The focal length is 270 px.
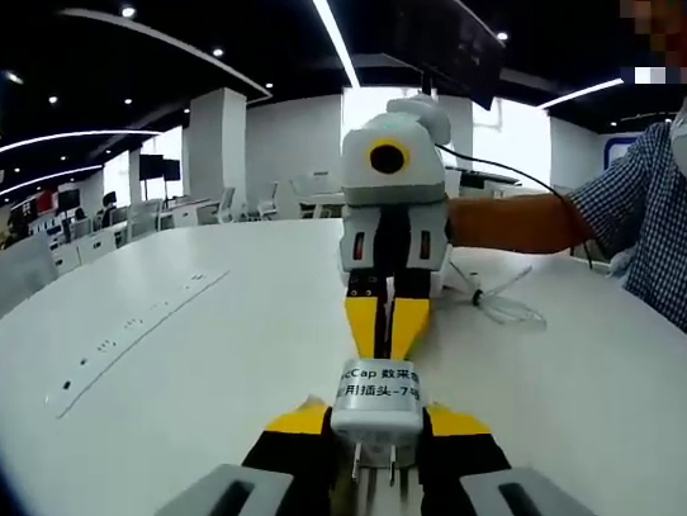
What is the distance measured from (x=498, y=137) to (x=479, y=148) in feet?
1.495

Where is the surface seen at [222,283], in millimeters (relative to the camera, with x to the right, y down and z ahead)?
(-160, 30, 325)

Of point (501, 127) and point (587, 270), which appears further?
point (501, 127)

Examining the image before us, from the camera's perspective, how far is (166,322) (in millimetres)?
229

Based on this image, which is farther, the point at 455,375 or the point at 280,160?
the point at 280,160

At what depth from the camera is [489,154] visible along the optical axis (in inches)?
158.41

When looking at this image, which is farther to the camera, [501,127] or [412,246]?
[501,127]

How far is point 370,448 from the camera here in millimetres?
88

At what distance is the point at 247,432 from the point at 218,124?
14.916 feet

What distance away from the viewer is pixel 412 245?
18.8cm

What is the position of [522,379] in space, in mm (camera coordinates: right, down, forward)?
(118, 79, 134)

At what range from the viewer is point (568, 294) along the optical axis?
241 millimetres

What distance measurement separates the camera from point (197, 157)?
3762 mm

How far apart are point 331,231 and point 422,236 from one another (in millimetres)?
424

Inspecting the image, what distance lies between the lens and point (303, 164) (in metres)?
4.761

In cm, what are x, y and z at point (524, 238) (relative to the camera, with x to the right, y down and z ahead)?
(24.4, -3.1, 30.3)

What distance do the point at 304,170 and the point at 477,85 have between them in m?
4.317

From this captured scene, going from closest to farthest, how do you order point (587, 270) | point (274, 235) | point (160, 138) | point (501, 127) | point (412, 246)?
point (412, 246), point (587, 270), point (274, 235), point (501, 127), point (160, 138)

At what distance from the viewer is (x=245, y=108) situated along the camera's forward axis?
13.208 ft

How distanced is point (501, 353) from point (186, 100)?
5.373 m

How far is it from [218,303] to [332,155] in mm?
4791

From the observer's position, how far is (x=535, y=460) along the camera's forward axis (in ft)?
0.249

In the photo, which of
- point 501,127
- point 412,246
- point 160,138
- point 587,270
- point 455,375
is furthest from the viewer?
point 160,138
